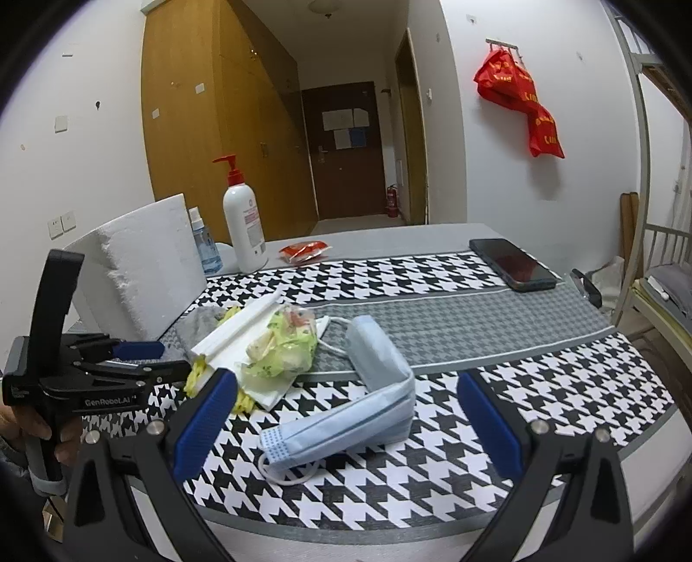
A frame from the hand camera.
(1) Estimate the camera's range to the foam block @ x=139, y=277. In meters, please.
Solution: 0.248 m.
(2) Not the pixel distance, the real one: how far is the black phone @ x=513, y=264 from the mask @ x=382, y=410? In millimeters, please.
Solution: Somewhere around 303 mm.
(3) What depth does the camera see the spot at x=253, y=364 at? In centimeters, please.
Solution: 17.3 cm, roughly.
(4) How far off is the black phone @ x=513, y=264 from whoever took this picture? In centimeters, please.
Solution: It's about 31.7 cm away.
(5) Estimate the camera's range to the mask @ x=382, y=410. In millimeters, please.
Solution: 128 mm.
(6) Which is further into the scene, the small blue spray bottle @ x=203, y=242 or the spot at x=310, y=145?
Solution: It's the spot at x=310, y=145.
